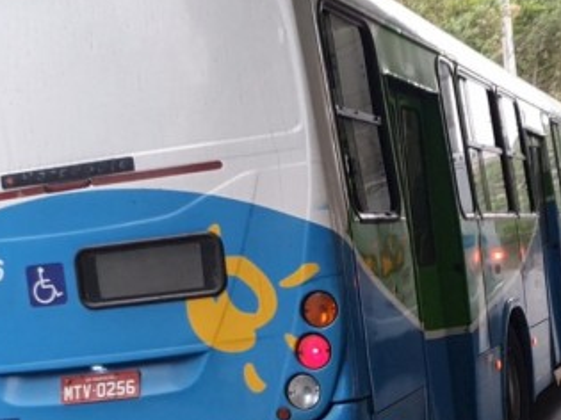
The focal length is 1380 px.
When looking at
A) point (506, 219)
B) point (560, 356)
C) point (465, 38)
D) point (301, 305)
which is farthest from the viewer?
point (465, 38)

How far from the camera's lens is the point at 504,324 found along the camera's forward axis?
29.5 feet

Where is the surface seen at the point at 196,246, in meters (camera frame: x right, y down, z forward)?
(-0.37, 0.16, 6.21)

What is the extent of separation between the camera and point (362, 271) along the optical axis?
6.26 meters

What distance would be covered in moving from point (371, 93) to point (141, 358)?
182 centimetres

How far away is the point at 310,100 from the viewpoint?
6094 mm

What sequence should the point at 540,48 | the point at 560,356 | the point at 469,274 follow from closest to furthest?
the point at 469,274 → the point at 560,356 → the point at 540,48

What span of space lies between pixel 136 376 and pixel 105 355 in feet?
0.56

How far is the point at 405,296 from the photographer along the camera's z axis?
271 inches

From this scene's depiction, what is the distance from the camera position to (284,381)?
19.9 ft

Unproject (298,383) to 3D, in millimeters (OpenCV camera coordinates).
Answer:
(78, 766, 6064)

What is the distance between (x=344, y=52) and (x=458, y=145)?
1.95m

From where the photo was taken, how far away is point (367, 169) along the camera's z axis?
6.72 m

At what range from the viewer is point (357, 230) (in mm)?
6281

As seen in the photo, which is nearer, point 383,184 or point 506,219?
point 383,184

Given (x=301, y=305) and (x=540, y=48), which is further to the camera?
(x=540, y=48)

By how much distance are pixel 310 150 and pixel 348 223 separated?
1.23 ft

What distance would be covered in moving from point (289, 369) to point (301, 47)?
1427 millimetres

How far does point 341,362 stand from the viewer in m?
6.01

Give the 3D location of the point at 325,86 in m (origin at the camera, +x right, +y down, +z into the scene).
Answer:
(0.20, -0.55, 6.20)

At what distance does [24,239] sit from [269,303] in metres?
1.23

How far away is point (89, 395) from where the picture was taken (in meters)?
6.35

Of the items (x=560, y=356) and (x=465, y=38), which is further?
(x=465, y=38)
